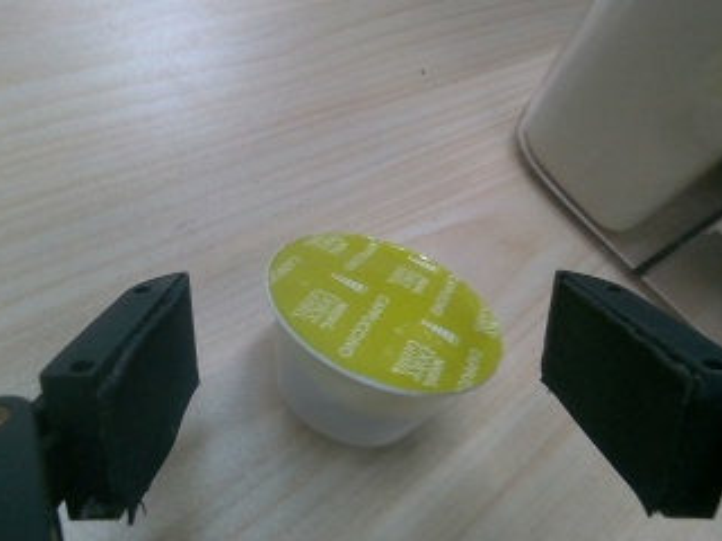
Judge whether the yellow-lidded capsule at column 375, row 339 lies more than 16 cm away from the camera. (Y/N)
N
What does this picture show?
A cappuccino capsule with a yellow-green lid sits on a light wood-grain surface between two dark gripper fingers.
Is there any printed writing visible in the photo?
Yes, there is.
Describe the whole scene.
A small whitish capsule with a printed yellow-green lid stands on a pale wood-grain surface. Dark gripper fingers come in from the left and right edges. Part of a smooth beige object is visible in the upper right corner.
Farther one, the surface at column 531, row 373 or the surface at column 210, row 506? Use a full sentence.
In terms of distance to the camera, between the surface at column 531, row 373 and the surface at column 210, row 506 the larger belongs to the surface at column 531, row 373.
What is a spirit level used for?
It is used to check whether a surface is level or upright.
Find the depth of the surface at column 425, row 152. Use cm. Use a full sentence.
The surface at column 425, row 152 lies at roughly 19.0 cm from the camera.
